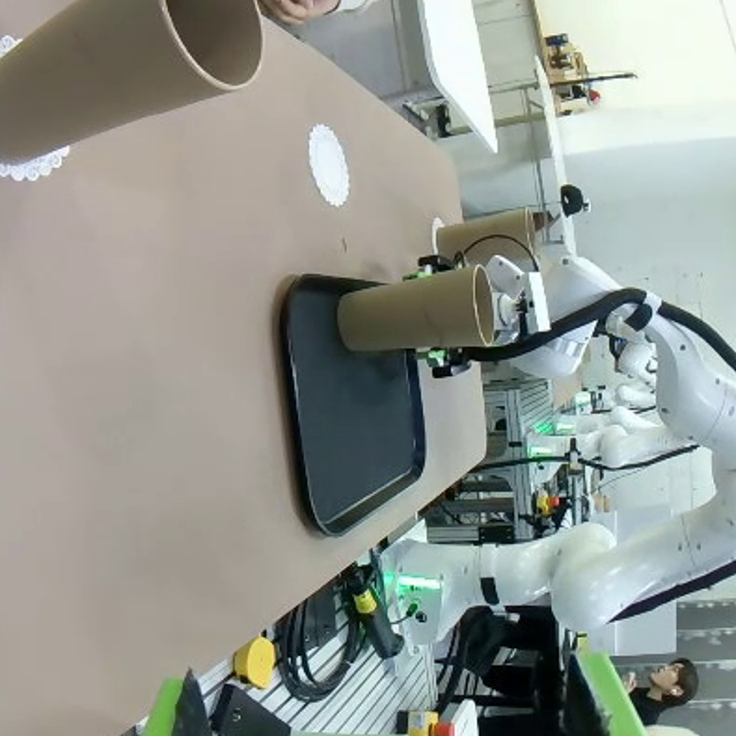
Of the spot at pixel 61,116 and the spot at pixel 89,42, the spot at pixel 61,116 is lower.
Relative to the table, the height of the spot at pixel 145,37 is 14 cm.
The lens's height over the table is 32 cm.
